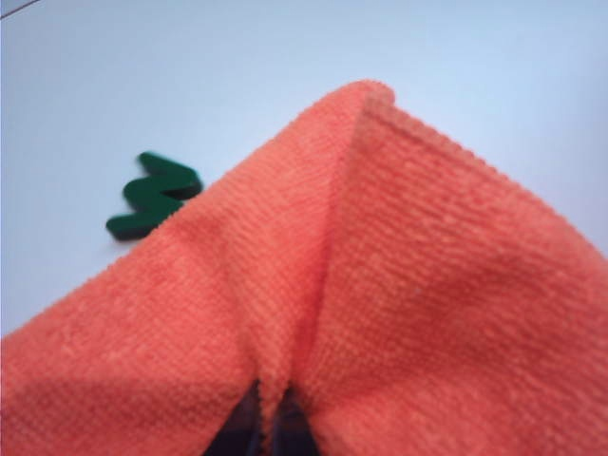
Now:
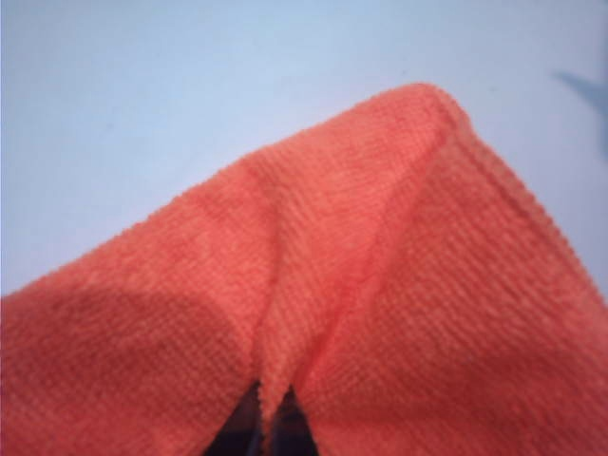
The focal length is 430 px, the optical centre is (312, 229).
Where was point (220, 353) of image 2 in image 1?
moved
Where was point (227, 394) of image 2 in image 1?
moved
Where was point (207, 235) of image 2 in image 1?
moved
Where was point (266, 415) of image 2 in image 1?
moved
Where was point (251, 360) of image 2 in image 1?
moved
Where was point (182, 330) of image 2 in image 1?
moved
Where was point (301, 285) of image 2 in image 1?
moved
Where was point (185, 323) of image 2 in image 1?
moved
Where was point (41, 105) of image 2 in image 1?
out of view
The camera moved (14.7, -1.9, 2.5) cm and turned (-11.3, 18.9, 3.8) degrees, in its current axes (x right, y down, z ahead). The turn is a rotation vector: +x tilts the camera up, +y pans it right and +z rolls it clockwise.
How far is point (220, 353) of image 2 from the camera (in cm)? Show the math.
Match in image 1: it moved, so can't triangulate
Estimated depth ≈ 10.1 cm
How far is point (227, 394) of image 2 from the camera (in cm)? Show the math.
Match in image 1: it moved, so can't triangulate
Estimated depth ≈ 10.0 cm
